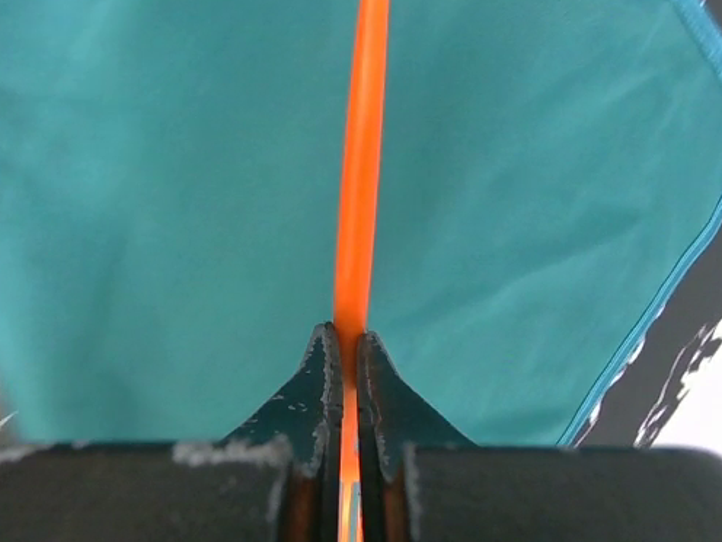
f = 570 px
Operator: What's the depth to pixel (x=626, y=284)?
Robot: ~26.3cm
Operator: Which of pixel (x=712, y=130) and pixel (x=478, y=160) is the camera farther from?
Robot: Pixel (x=712, y=130)
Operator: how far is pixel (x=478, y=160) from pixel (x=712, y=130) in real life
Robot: ~12.6cm
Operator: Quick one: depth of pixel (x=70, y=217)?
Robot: ~15.5cm
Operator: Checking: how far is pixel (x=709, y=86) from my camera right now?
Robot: ~24.4cm
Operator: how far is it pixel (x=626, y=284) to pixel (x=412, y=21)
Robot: ~16.0cm
